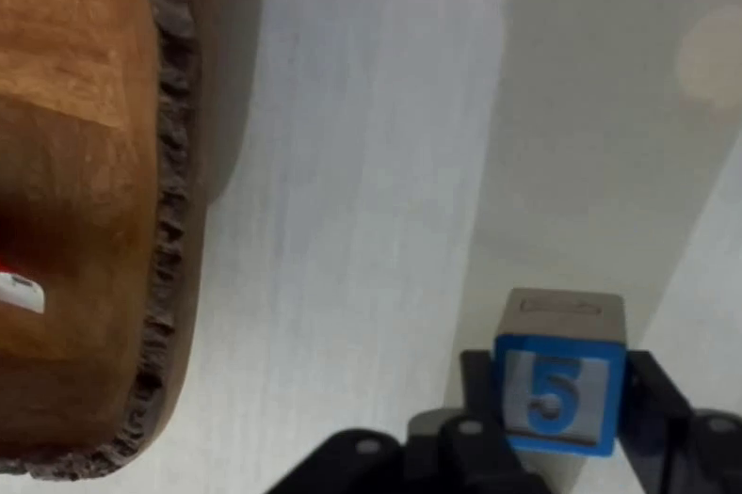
Set the gripper width for the block at x=558, y=343: how wide is it? about 2.8 cm
Tell me the distance from the camera to the block at x=558, y=343. about 15.3 cm
